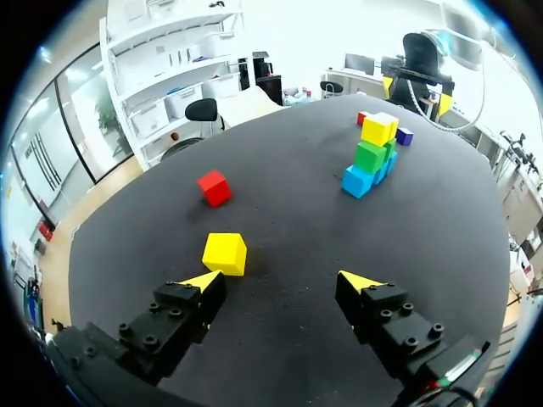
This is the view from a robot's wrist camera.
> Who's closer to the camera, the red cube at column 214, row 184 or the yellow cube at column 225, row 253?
the yellow cube
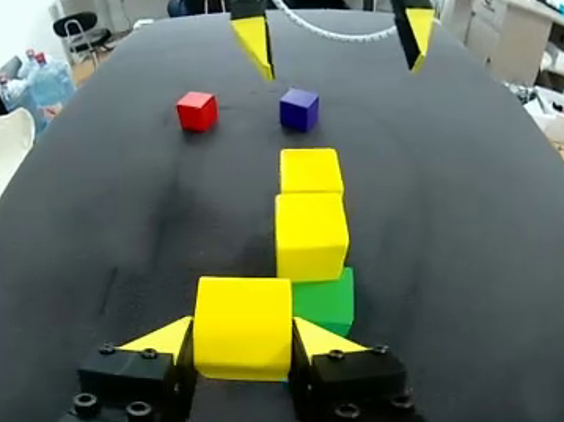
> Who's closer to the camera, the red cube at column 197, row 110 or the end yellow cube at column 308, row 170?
the end yellow cube
